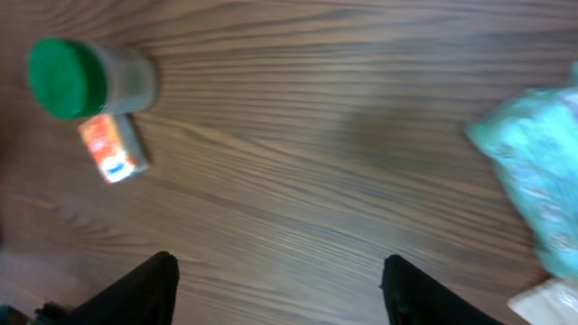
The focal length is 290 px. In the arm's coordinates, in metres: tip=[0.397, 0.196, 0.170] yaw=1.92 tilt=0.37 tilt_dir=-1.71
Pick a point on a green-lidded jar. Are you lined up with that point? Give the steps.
Green-lidded jar: pixel (91, 79)
Spot straight below the gripper: (353, 153)
Gap right in the picture: about -0.206 m
Gap up in the picture: about 0.061 m
Picture right, in the arm's axes = (cos(yaw), sin(yaw)) = (cos(1.92), sin(1.92)) = (-0.342, 0.940)
Picture up, in the arm's axes = (-sin(yaw), cos(yaw)) = (-0.940, -0.342)
Move = gap right * picture right + gap up * picture up = -0.206 * (-0.342, 0.940) + 0.061 * (-0.940, -0.342) = (0.013, -0.215) m
New position = tip + move = (0.397, 0.196) + (0.013, -0.215) = (0.410, -0.019) m
Distance to move = sqrt(0.013^2 + (-0.215)^2) = 0.215 m
Lined up (within 0.02 m)? 0.215 >= 0.02, so no
